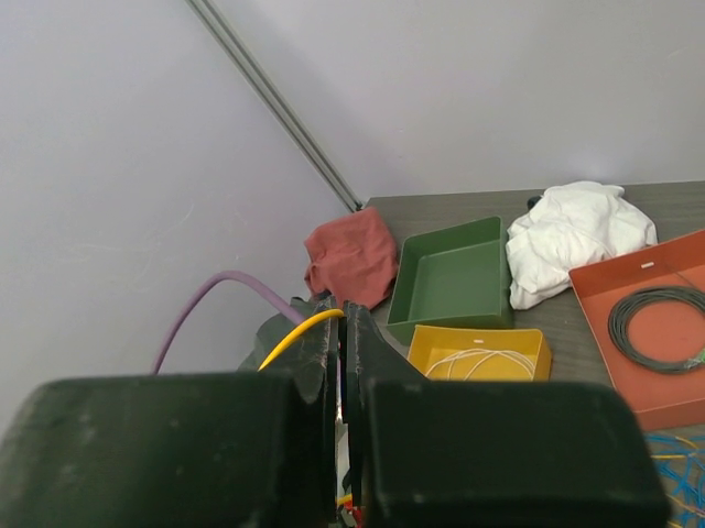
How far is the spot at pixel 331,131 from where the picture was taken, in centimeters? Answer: 92.3 centimeters
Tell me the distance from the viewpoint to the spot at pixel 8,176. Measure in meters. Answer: 0.605 meters
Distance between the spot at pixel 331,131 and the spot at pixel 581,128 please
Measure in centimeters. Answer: 48.8 centimeters
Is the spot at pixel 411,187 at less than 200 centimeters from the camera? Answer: yes
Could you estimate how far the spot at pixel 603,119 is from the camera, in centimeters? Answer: 61.3 centimeters
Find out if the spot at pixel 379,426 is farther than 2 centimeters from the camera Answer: yes
